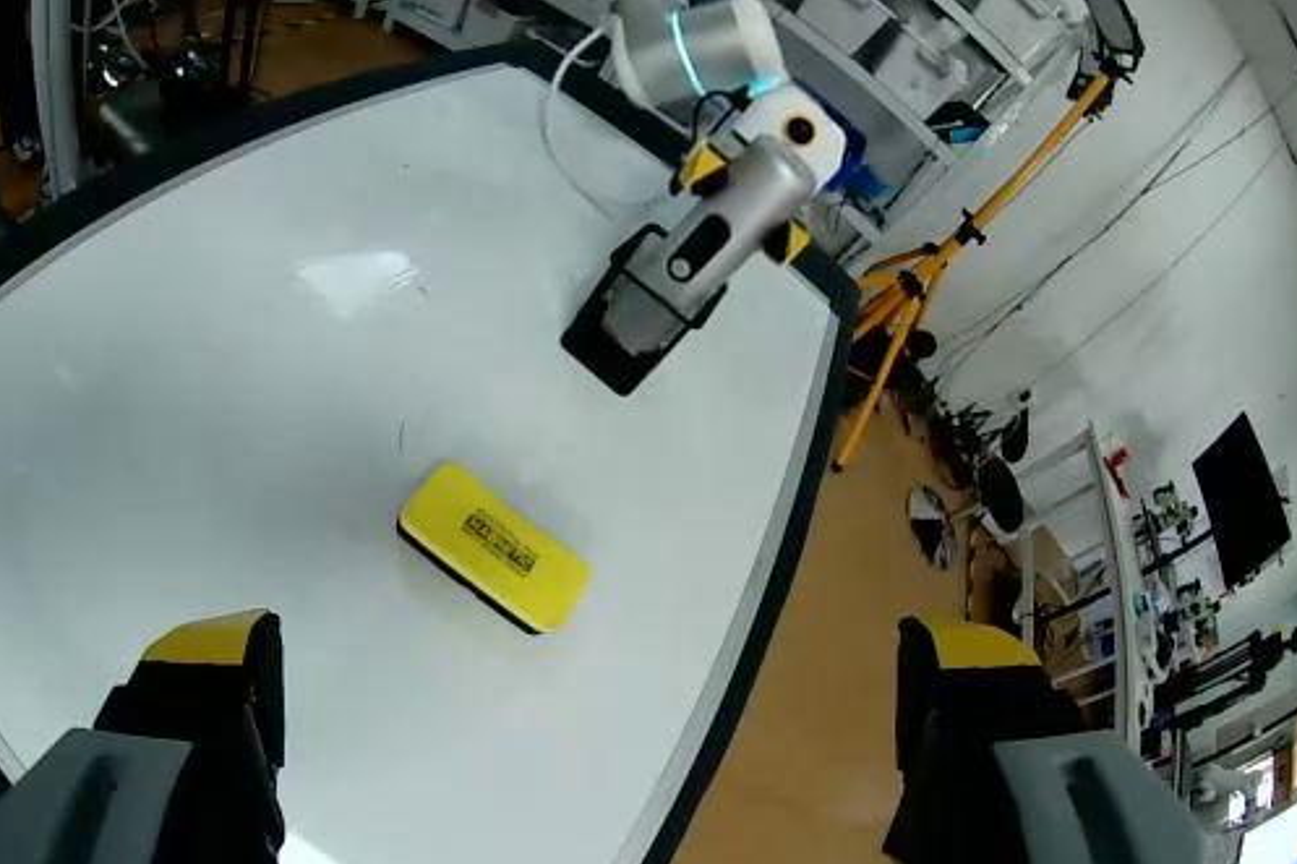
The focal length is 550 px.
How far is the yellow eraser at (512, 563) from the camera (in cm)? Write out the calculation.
True size ~ 10.8 cm
Endpoints: (418, 491), (571, 609)
Size in pixels = sqrt((571 - 418)**2 + (609 - 491)**2) = 193 px
Distance = focal length * true size / size in pixels = 550 * 10.8 / 193 = 30.8 cm
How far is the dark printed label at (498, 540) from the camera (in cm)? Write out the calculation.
True size ~ 4.7 cm
Endpoints: (468, 516), (533, 568)
Size in pixels = sqrt((533 - 468)**2 + (568 - 516)**2) = 83 px
Distance = focal length * true size / size in pixels = 550 * 4.7 / 83 = 31.1 cm
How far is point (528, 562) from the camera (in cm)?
29.6
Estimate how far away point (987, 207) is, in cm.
136.7
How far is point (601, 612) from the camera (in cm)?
32.5
